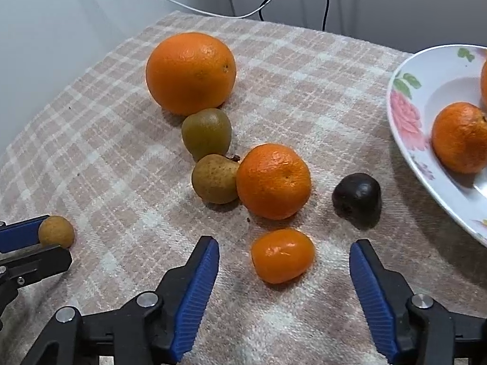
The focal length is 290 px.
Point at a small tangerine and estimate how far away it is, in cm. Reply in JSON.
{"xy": [283, 256], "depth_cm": 11.7}
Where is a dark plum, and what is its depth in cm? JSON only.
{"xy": [357, 206], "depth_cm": 13.1}
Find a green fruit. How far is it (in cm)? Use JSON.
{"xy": [206, 133], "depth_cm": 16.8}
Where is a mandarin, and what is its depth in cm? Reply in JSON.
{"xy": [273, 180], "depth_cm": 13.0}
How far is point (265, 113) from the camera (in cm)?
20.2
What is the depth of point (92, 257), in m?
0.146
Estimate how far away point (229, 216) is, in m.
0.155
